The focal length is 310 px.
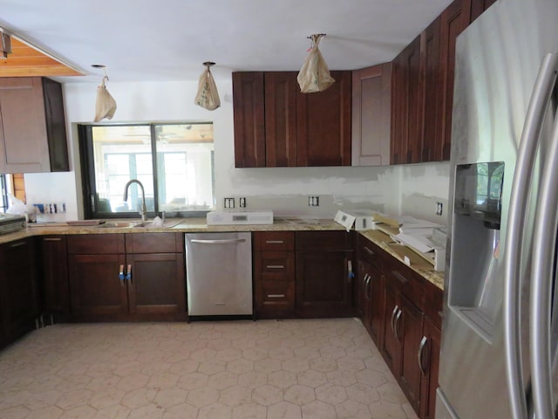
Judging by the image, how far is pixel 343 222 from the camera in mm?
2764

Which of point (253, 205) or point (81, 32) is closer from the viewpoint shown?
point (81, 32)

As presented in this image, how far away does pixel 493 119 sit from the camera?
2.46 ft

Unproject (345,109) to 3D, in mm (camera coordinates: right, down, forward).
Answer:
(596, -892, 2812)

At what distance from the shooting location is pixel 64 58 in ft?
7.88

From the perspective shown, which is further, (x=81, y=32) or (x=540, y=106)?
(x=81, y=32)

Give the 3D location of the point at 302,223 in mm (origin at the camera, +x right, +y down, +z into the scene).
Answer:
(215, 129, 2816)

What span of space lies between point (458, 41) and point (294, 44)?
1572mm

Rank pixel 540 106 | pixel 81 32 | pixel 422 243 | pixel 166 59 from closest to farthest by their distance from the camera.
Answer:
pixel 540 106
pixel 422 243
pixel 81 32
pixel 166 59

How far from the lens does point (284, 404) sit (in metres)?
1.81

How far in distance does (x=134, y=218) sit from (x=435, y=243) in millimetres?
2876

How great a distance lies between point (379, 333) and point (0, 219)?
3026mm

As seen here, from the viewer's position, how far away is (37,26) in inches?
75.7

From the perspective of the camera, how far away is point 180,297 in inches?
109

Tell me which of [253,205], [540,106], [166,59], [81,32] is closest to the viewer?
[540,106]

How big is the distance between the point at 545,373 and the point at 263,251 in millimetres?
2284

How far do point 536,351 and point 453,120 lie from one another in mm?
659

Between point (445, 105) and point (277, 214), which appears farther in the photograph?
point (277, 214)

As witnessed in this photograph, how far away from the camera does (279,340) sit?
2.47 metres

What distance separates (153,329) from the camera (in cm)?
270

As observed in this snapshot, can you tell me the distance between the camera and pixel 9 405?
1.82 m

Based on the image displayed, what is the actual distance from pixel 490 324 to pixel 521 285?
0.81 ft

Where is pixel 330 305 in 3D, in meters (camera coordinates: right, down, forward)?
(0.45, 0.85, 2.77)
